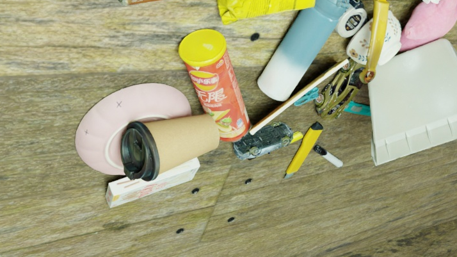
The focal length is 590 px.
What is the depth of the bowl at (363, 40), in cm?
108.2
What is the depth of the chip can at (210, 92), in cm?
95.4
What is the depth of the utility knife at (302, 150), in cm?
126.7
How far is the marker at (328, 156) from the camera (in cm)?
133.8
